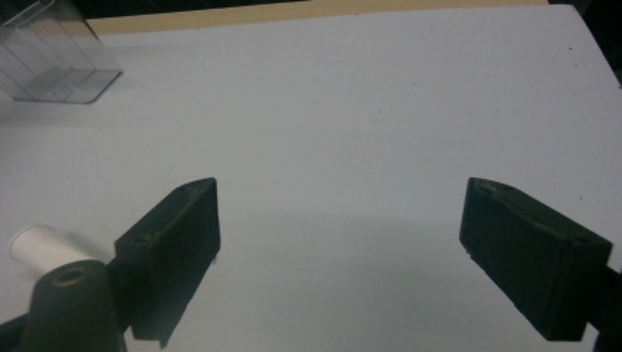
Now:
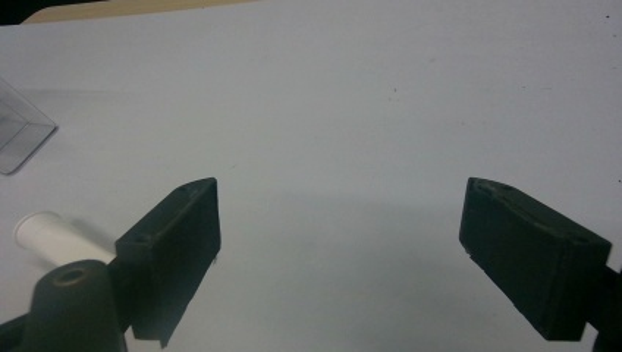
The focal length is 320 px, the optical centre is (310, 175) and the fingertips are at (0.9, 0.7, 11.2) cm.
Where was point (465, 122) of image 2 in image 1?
[448, 142]
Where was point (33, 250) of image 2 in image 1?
[27, 263]
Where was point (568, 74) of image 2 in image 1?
[538, 99]
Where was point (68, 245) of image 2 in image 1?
[62, 258]
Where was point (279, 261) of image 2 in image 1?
[277, 270]
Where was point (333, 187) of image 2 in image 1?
[327, 202]
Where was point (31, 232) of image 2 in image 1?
[26, 245]
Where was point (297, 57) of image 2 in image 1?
[290, 76]
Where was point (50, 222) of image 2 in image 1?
[45, 235]
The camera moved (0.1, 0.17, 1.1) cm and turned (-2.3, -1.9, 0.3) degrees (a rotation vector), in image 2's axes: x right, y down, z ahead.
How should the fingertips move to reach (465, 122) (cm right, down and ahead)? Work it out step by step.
Match in image 1: (448, 142)
Lens distortion: small
Without the rotation = (448, 142) rotated by (2.3, 1.9, -0.3) degrees = (461, 128)
Disparity in y = 128 − 122 = 6 px, too small to triangulate
Estimated depth ≈ 20.3 cm
Right of the camera = (x − centre x) × depth / focal length = (465 − 310) × 20.3 / 320 = 9.8 cm
Down from the camera = (y − centre y) × depth / focal length = (122 − 175) × 20.3 / 320 = -3.4 cm
From the fingertips = (right, down, depth) − fingertips = (9.8, -3.4, 20.3) − (0.9, 0.7, 11.2) = (8.9, -4.1, 9.1) cm
If I closed now, would that point be between the fingertips? no
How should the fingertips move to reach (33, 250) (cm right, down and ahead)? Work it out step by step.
Match in image 1: (27, 263)
Lens distortion: small, but there's too little parallax to triangulate reliably
Estimated depth ≈ 19.1 cm
Right of the camera ≈ -16.7 cm
Down from the camera ≈ 4.5 cm
From the fingertips = (right, down, depth) − fingertips = (-16.7, 4.5, 19.1) − (0.9, 0.7, 11.2) = (-17.6, 3.8, 7.9) cm
If I closed now, would that point be between the fingertips? no
